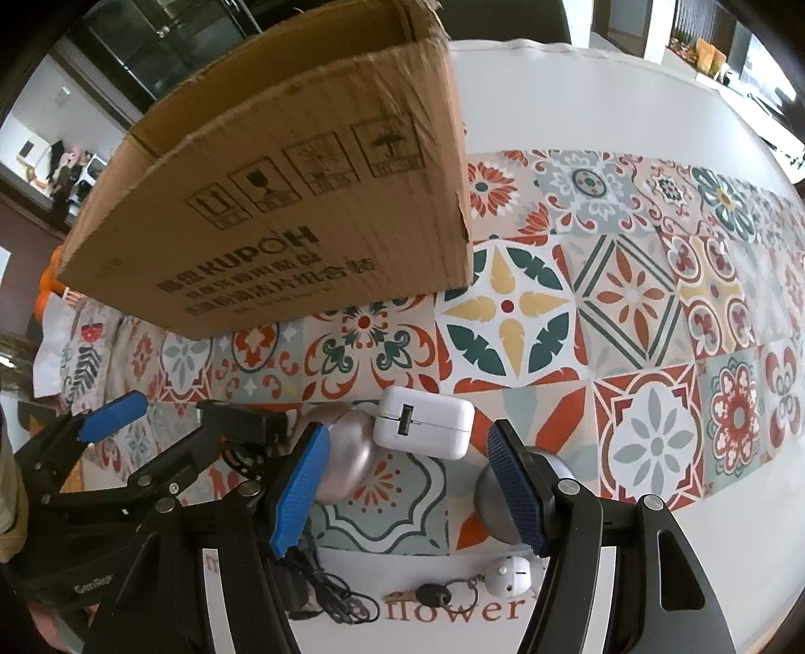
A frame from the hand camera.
### How wide do my fingers need to spread to hold the white charger block seen at (427, 419)? In inches, please. Format: JSON
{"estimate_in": 1.1}

### What is the longest dimension of the white charger block seen at (427, 419)? In inches, please. Format: JSON
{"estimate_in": 1.8}

### Depth reading at the white ball keychain seen at (507, 573)? In inches, please. Format: JSON
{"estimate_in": 4.9}

